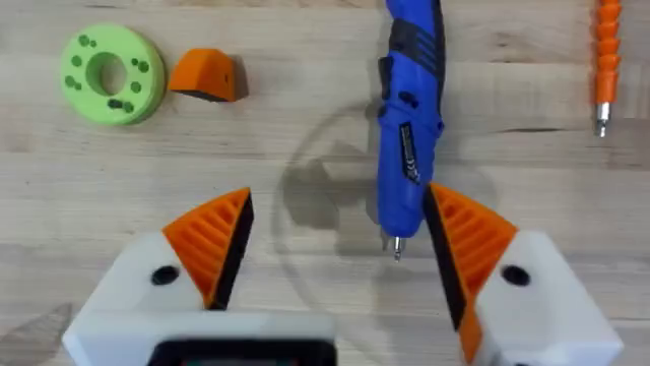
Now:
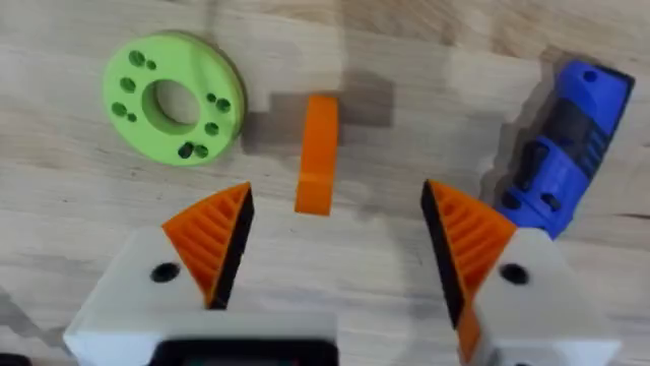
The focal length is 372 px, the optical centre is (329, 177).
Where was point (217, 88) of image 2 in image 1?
[139, 55]
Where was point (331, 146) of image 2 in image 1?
[204, 56]
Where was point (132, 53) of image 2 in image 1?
[80, 37]
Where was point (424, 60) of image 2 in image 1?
[290, 20]
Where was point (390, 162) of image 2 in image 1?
[285, 107]
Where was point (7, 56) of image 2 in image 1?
[2, 63]
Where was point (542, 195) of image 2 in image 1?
[399, 94]
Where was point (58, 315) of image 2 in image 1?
[8, 318]
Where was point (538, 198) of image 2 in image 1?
[398, 98]
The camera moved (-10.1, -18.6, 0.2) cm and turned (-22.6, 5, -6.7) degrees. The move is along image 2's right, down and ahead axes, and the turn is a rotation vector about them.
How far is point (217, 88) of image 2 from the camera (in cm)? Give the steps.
In image 1: (139, 55)
Lens distortion: small
With the camera's turn undone = (139, 55) rotated by (22.6, -5, 6.7) degrees = (66, -194)
Shift in y = -194 − 88 = -282 px
Pixels from centre = -194 − 177 = -371 px
Depth = (focal length × move down − pixels from centre × move ahead) ÷ shift = (372 × (-18.6) − (-371) × 0.2) ÷ (-282) = (-6919.2 − (-74.2)) ÷ (-282) = -6845 ÷ (-282) = 24.3 cm
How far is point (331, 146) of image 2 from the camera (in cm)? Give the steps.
In image 1: (204, 56)
Lens distortion: small
With the camera's turn undone = (204, 56) rotated by (22.6, -5, 6.7) degrees = (157, -174)
Shift in y = -174 − 146 = -320 px
Pixels from centre = -174 − 177 = -351 px
Depth = (focal length × move down − pixels from centre × move ahead) ÷ shift = (372 × (-18.6) − (-351) × 0.2) ÷ (-320) = (-6919.2 − (-70.2)) ÷ (-320) = -6849 ÷ (-320) = 21.4 cm
